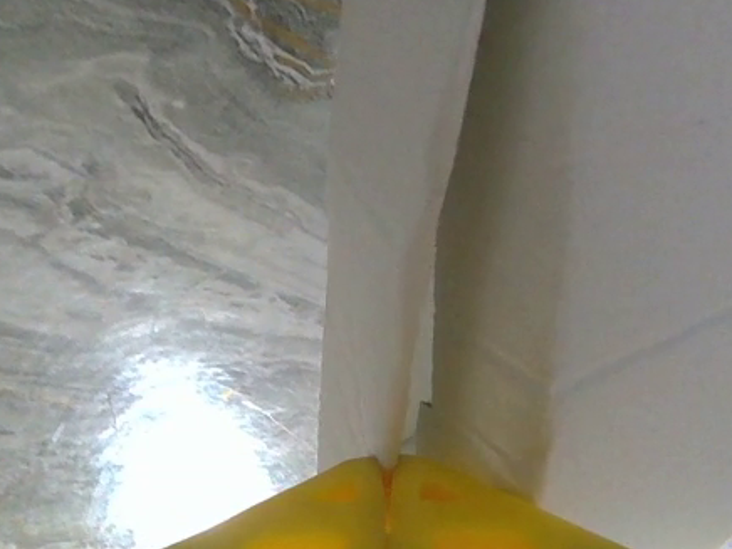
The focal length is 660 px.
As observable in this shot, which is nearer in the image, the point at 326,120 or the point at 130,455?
the point at 326,120

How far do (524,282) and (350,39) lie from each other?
0.169ft

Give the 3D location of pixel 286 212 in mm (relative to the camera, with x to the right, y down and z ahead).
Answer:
(-14, -11, 118)

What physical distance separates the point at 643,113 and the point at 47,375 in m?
0.115

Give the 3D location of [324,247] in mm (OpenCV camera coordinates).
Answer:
(-8, -5, 131)

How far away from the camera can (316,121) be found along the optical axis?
0.343 feet

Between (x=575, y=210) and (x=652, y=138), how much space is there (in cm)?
1.9

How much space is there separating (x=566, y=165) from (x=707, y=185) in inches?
1.50

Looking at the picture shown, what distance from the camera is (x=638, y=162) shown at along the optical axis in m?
0.114

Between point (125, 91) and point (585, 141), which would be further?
point (585, 141)

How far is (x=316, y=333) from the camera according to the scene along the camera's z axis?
6.16 inches

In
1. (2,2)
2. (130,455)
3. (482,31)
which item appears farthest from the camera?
(130,455)

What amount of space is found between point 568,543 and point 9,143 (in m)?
0.080

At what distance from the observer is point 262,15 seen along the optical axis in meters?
0.085

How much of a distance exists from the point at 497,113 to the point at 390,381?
45 mm

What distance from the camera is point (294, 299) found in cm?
14.1

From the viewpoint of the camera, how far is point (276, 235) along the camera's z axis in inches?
4.78

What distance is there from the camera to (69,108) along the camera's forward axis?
0.082 meters

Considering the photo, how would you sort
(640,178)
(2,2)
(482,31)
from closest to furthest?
(2,2)
(482,31)
(640,178)

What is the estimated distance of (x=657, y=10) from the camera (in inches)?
3.98

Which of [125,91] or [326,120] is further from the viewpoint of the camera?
[326,120]

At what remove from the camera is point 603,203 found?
11.5cm

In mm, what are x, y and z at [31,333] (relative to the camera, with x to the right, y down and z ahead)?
(-55, 10, 109)
